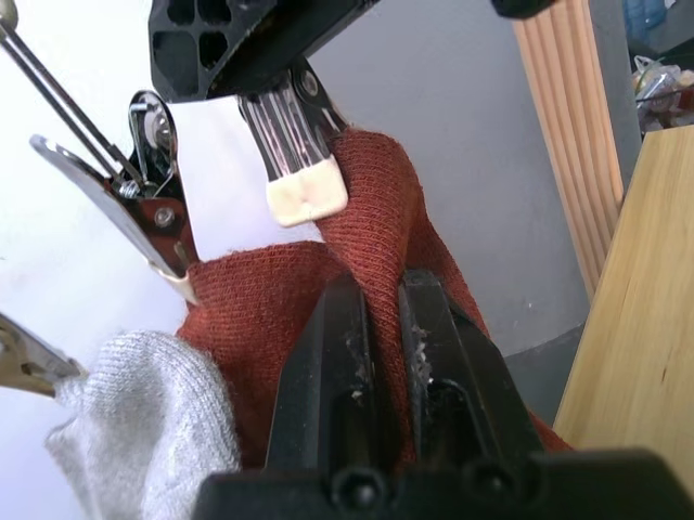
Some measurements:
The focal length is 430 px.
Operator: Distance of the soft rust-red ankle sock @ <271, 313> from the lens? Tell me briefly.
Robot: The camera is 9.3 cm from the soft rust-red ankle sock @ <271, 313>.
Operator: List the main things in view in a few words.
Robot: Rust-red sock, light grey knit fabric, metal clips, black gripper, wooden pieces
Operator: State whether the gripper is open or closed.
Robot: The gripper is closed on the rust-red fabric.
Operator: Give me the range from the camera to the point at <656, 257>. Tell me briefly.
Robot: It's about 27.3 cm away.
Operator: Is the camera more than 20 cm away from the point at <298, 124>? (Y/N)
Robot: N
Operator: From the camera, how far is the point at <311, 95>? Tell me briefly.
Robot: Roughly 9.7 cm from the viewpoint.
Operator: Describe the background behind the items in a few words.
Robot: Plain pale wall, with wood at right
